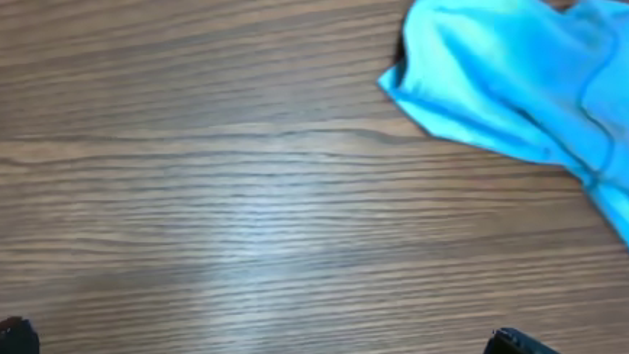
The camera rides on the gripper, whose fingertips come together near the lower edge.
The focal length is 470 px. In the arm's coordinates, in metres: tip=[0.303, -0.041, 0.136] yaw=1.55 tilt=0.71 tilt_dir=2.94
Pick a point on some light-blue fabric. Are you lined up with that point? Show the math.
Light-blue fabric: pixel (583, 89)
Spot straight below the gripper: (216, 313)
Error right in the image ≈ 0.218 m
Error up in the image ≈ 0.132 m
Image right, in the arm's axes = (cos(yaw), sin(yaw)) = (cos(1.55), sin(1.55)) = (0.021, 1.000)
Image up, in the arm's axes = (-sin(yaw), cos(yaw)) = (-1.000, 0.021)
Move = error right × image right + error up × image up = 0.218 × (0.021, 1.000) + 0.132 × (-1.000, 0.021) = (-0.127, 0.221) m
Target = tip + move = (0.303, -0.041) + (-0.127, 0.221) = (0.176, 0.180) m
Distance to move = √((-0.127)² + 0.221²) = 0.255 m
Lined up (within 0.02 m)? 0.255 ≥ 0.02, so no
